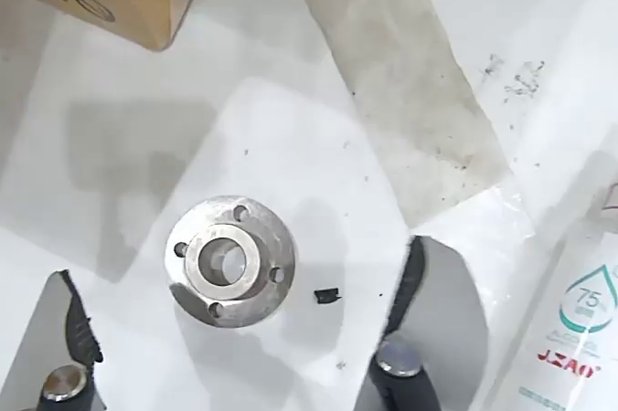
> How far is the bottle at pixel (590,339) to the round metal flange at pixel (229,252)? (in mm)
138 mm
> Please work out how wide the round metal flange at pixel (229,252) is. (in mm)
55 mm
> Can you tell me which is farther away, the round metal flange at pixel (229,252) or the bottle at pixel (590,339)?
the round metal flange
